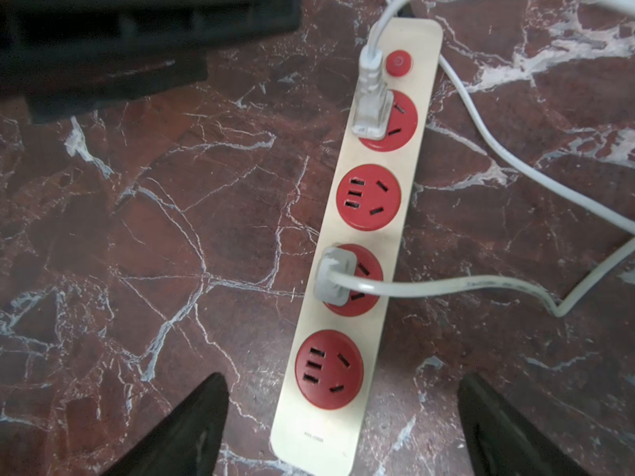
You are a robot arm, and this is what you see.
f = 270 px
Prompt: Does the TCP fall short of the power strip seen at x=364, y=235 after 3.2 cm along its heading?
Response: Yes.

Prompt: Which one, up or down in the camera frame, makes the tool point straight at the power strip seen at x=364, y=235?
Response: Up.

Prompt: Need to know: does aligning with the power strip seen at x=364, y=235 require a leftward move of the jaws?
Response: No.

